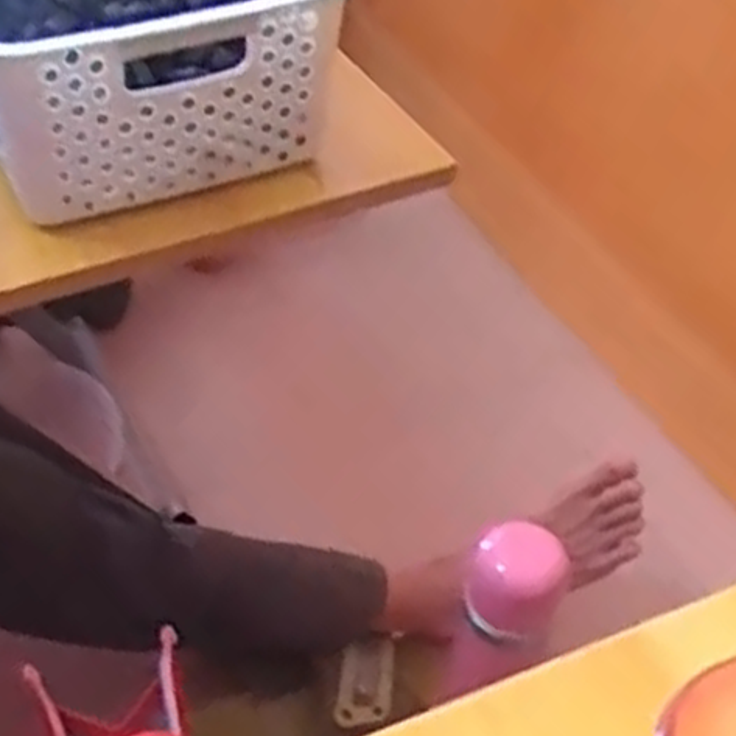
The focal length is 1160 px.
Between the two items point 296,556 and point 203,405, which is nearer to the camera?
point 296,556

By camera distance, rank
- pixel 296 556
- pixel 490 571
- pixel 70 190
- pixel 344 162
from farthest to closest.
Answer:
pixel 296 556 → pixel 490 571 → pixel 344 162 → pixel 70 190

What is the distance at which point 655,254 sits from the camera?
1512mm

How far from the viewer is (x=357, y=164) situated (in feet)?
2.128

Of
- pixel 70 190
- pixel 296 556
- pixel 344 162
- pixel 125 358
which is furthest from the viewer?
pixel 125 358

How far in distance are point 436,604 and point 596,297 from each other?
696 mm

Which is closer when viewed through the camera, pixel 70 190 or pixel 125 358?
pixel 70 190

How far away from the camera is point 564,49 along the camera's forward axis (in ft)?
4.517

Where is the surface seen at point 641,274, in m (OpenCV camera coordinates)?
(0.354, -0.121, 1.513)

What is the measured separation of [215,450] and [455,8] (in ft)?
1.852

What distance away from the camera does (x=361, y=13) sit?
1.244 meters

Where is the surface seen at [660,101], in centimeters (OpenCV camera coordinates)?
(35.8, -32.6, 143.0)

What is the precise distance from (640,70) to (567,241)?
226 millimetres

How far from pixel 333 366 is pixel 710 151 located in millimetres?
555

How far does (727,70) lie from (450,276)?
43.0 cm

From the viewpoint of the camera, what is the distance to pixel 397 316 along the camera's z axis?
4.476ft

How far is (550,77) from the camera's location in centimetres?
138.7

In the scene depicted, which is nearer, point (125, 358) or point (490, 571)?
point (490, 571)

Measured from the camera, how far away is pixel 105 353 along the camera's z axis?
1.239 meters

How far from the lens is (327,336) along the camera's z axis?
1349 mm

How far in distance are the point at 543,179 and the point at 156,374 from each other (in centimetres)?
54.2

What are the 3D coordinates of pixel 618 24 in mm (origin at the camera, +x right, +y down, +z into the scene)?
(297, -408, 1383)

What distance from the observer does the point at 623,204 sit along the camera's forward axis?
4.880 feet
